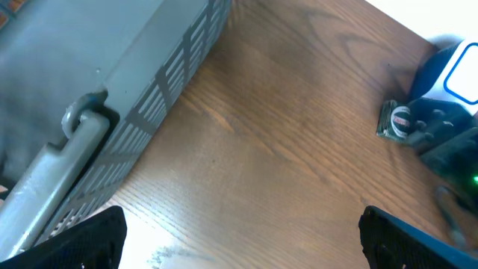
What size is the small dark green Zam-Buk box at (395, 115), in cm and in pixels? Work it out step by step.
True size ≈ 6.4 cm
Endpoints: (390, 138), (399, 103)
Size in the image = √((399 − 390)² + (138 − 103)²) = 36 px
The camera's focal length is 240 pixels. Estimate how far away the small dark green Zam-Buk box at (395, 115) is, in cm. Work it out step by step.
Distance = focal length × true size ÷ size in the image = 240 × 6.4 ÷ 36 = 42.7 cm
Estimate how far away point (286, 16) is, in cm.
43.1
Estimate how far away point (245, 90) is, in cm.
40.1
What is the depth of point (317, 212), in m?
0.394
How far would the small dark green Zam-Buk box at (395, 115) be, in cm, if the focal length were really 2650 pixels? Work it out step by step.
Distance = focal length × true size ÷ size in the image = 2650 × 6.4 ÷ 36 = 471.1 cm
